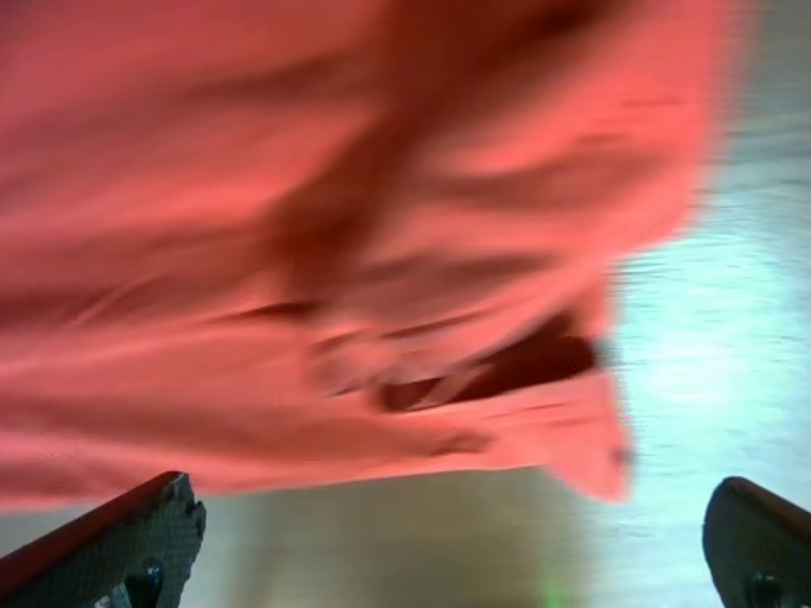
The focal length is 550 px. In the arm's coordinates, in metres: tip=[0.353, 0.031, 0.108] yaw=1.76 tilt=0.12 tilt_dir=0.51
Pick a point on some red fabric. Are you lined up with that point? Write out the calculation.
Red fabric: at (127, 119)
Where the gripper would land: (440, 230)
Offset right in the picture ≈ -0.098 m
Offset up in the picture ≈ 0.040 m
Picture right, in the arm's axes = (cos(yaw), sin(yaw)) = (cos(1.76), sin(1.76)) = (-0.188, 0.982)
Picture up, in the arm's axes = (-sin(yaw), cos(yaw)) = (-0.982, -0.188)
Move = offset right × picture right + offset up × picture up = -0.098 × (-0.188, 0.982) + 0.040 × (-0.982, -0.188) = (-0.021, -0.104) m
Goal = tip + move = (0.353, 0.031) + (-0.021, -0.104) = (0.332, -0.073) m
Distance to move = √((-0.021)² + (-0.104)²) = 0.106 m
Lined up (within 0.02 m)? 0.106 ≥ 0.02, so no
